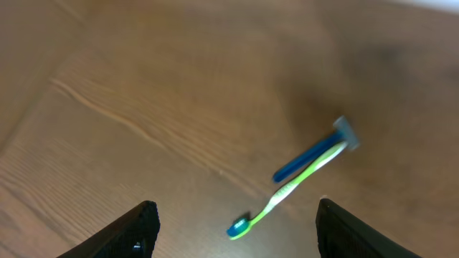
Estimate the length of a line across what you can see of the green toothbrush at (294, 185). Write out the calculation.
True span: about 19.0 cm
Edges: (229, 236), (347, 144)
Apparent span = sqrt((347 - 229)^2 + (236 - 144)^2) = 150 px
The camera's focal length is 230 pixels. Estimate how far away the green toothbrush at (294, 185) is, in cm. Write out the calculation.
Depth = focal length * true span / apparent span = 230 * 19.0 / 150 = 29.1 cm
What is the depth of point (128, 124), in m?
0.384
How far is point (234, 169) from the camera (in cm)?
32.5
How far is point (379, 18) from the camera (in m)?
0.336
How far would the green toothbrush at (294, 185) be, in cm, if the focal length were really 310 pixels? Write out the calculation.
Depth = focal length * true span / apparent span = 310 * 19.0 / 150 = 39.3 cm
